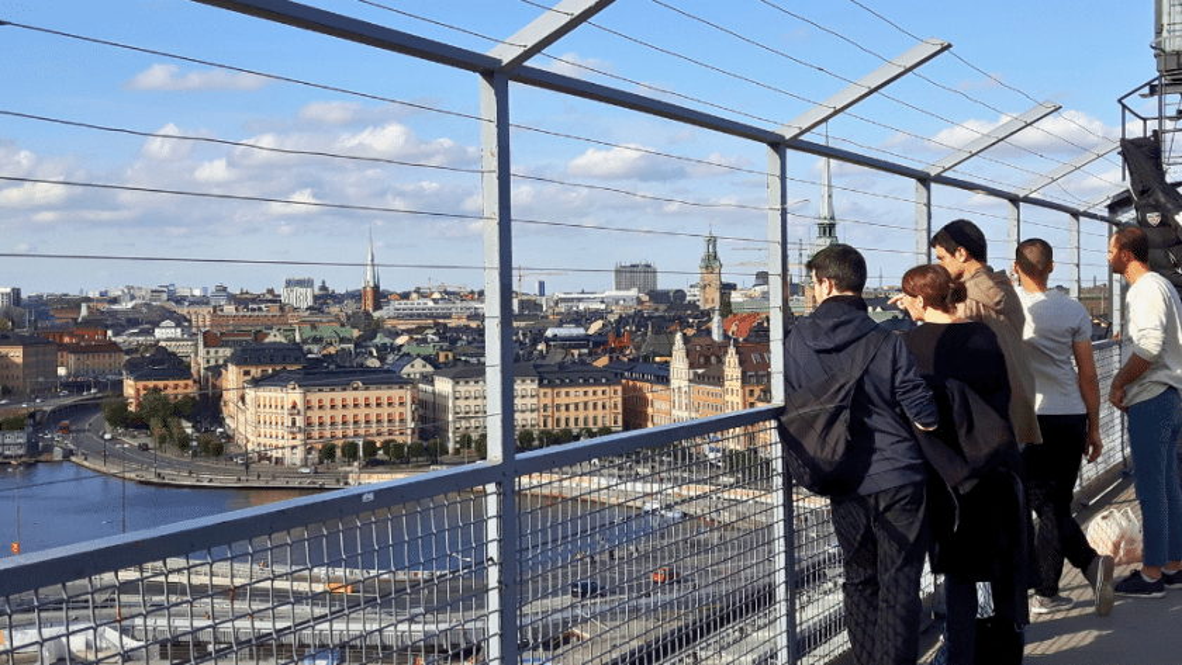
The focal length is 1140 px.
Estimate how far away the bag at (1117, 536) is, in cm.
589.8
